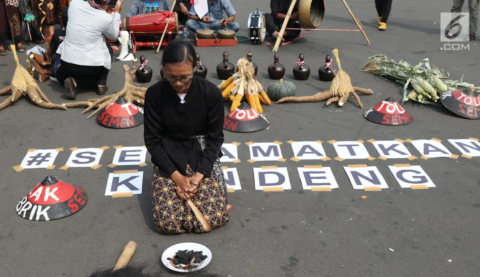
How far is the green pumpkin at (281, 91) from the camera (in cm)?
586.7
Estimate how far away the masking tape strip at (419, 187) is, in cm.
396.1
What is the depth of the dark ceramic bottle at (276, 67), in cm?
662.9
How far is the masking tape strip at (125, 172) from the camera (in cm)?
420.7
